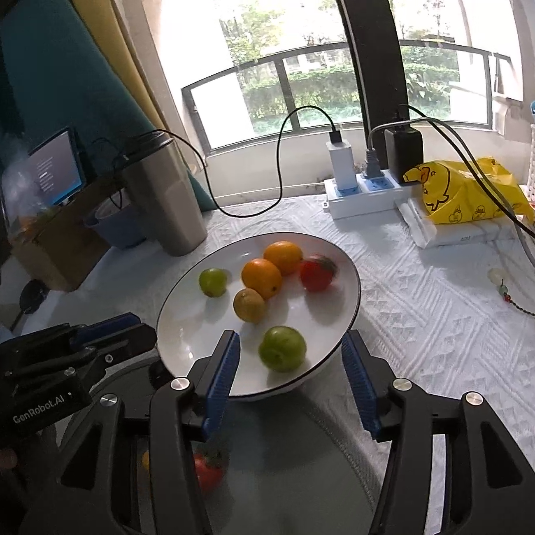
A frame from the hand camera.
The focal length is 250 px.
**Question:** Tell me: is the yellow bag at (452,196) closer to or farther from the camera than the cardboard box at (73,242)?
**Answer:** Closer.

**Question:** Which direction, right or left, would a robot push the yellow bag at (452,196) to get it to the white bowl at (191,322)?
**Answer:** Left.

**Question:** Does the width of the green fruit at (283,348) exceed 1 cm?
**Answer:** Yes.

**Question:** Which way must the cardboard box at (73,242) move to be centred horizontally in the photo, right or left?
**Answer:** Right.

